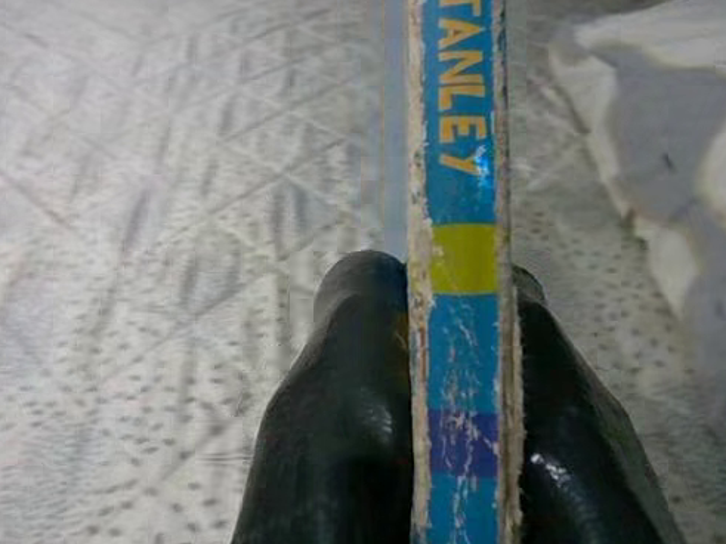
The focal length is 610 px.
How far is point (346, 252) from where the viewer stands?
1.846 feet

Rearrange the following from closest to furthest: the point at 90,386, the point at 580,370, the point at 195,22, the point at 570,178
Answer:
1. the point at 580,370
2. the point at 90,386
3. the point at 570,178
4. the point at 195,22

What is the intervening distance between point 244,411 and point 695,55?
0.508 metres

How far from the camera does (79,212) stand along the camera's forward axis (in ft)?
2.004

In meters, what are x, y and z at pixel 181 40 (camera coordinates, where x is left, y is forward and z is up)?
(0.267, 0.882, 0.342)

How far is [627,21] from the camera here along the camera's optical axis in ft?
2.104

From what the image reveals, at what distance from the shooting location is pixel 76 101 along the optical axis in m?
0.764

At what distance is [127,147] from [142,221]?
5.50 inches

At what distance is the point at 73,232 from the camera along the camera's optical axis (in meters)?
0.590

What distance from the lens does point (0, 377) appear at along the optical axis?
18.71 inches

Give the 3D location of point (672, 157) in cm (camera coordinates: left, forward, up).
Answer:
(-26.7, 50.1, 9.9)

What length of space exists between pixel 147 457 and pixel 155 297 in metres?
0.151

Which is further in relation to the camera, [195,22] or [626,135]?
[195,22]

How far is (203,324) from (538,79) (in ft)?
1.833

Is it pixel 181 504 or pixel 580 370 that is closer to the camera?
pixel 580 370

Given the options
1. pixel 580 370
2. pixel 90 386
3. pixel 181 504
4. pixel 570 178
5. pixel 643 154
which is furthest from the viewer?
pixel 570 178

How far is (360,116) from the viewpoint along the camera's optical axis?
73.2 cm

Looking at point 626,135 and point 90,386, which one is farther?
point 626,135

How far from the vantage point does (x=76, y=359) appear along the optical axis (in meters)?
0.485

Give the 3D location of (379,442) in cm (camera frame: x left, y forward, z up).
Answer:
(-0.2, 6.1, -1.7)

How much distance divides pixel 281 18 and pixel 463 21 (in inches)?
37.60

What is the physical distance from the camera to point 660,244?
0.509 m

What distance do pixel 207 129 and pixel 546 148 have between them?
0.400 metres
